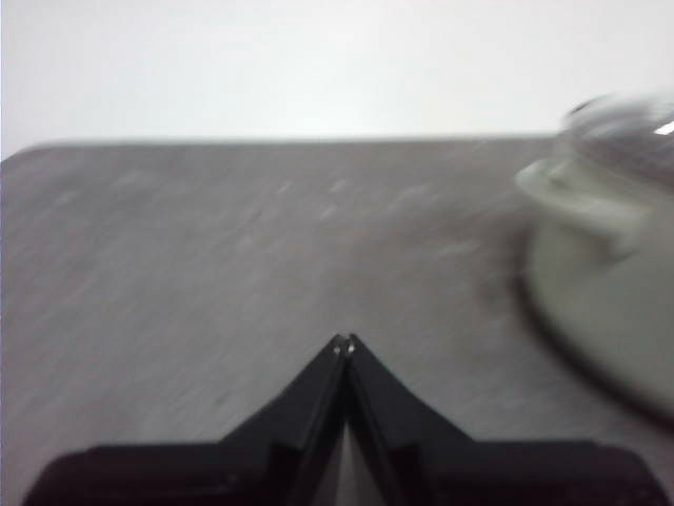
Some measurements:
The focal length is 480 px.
lens-to-pot seen at column 605, row 285 distance (millimetres)	255
the spot at column 164, row 27 distance from viewpoint (millimetres)	651
range the pot seen at column 605, row 285 to the spot at column 164, row 27 (millimetres)	637
sensor-to-spot at column 372, row 454 distance (millimetres)	86
the spot at column 68, row 160 depth (millimetres)	641
camera range gap the spot at column 244, row 32 over the spot at column 517, row 272 (millimetres)	256
the spot at column 215, row 86 or the spot at column 436, row 306 nearer camera	spot at column 436, row 306
3D dist the spot at column 215, row 86 to the spot at column 68, row 160 (millimetres)	221
